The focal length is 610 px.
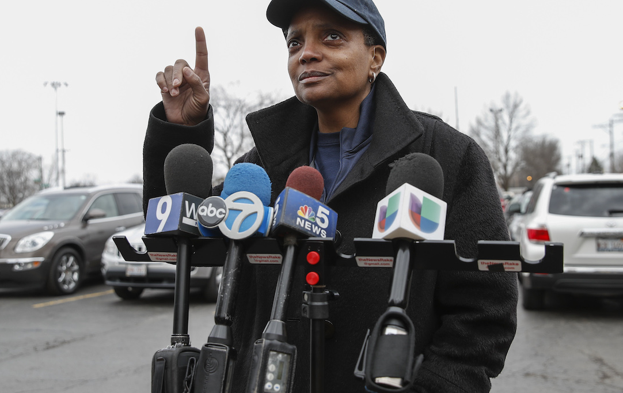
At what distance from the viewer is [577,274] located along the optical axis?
7.15 meters

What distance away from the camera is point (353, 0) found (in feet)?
5.70

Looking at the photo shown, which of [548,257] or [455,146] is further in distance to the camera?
[455,146]

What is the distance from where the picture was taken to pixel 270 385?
1139mm

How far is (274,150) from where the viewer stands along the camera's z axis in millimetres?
1907

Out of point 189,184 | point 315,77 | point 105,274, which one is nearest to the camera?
point 189,184

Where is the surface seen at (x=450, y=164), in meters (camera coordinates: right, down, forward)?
(0.40, -0.09, 1.75)

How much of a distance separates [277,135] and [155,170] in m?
0.39

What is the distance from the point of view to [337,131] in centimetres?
194

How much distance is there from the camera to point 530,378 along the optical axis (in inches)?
202

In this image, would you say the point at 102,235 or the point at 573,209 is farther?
the point at 102,235

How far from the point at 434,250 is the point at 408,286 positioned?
0.10m

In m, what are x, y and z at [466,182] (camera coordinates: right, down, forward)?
(0.44, -0.04, 1.76)

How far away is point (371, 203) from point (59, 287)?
9.25 metres

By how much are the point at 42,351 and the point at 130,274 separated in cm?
267

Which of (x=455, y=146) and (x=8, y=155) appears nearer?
(x=455, y=146)

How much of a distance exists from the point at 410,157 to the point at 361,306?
0.50 metres

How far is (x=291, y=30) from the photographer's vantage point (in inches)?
71.6

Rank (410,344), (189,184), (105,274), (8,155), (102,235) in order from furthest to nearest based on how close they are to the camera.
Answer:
1. (8,155)
2. (102,235)
3. (105,274)
4. (189,184)
5. (410,344)

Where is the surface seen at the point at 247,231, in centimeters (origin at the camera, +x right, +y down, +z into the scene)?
(-13, 7, 127)

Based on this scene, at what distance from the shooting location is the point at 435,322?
5.70 feet

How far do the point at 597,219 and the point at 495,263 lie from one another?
21.8ft

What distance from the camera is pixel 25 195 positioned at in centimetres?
6848
